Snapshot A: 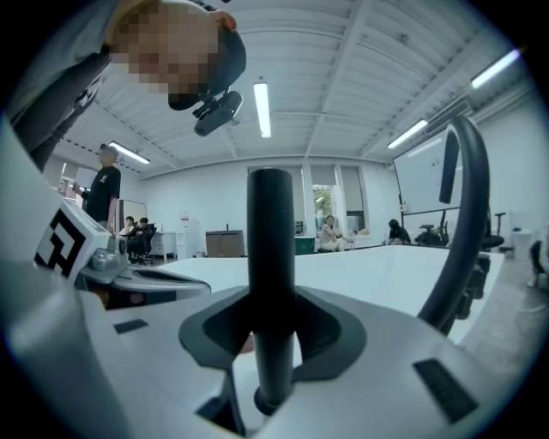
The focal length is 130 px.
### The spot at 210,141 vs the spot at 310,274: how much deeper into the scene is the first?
Depth difference is 1.81 m.

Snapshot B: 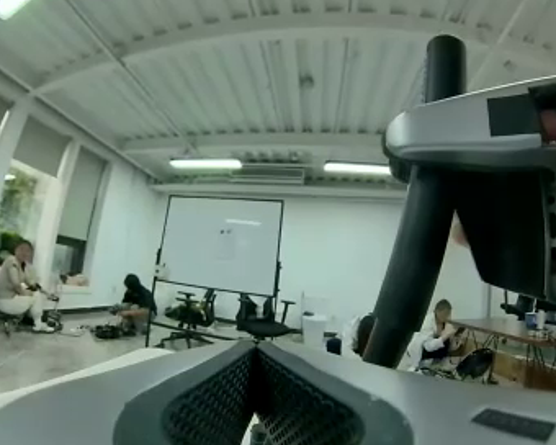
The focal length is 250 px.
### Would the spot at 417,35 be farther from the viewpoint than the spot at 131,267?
No.

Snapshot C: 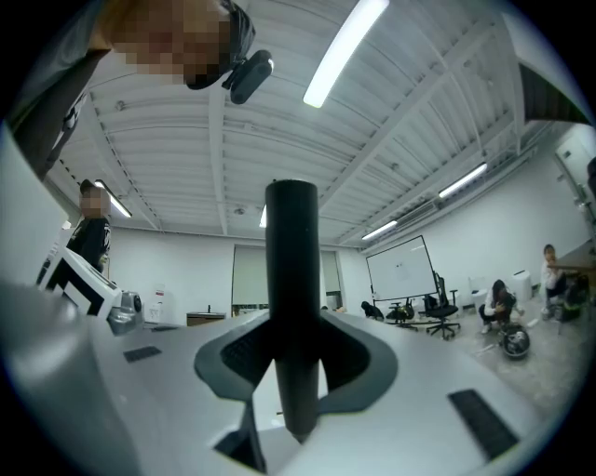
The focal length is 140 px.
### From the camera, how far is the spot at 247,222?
Roughly 3.30 m from the viewpoint.

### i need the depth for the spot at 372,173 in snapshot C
The camera is 2.10 m from the spot at 372,173 in snapshot C.

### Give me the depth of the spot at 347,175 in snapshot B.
Approximately 4.17 m.

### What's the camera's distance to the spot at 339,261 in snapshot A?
Looks like 0.71 m.

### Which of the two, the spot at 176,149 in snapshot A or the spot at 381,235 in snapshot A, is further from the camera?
The spot at 381,235 in snapshot A is further away.

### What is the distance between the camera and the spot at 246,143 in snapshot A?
2.85 m.

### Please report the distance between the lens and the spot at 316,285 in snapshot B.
About 3.99 m from the camera.

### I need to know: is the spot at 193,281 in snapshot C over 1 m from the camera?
Yes.

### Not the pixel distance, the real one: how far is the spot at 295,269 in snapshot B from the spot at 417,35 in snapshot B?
My estimate is 3.47 m.

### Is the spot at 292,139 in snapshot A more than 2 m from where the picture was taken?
Yes.

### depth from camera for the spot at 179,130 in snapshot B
Somewhere near 2.95 m.

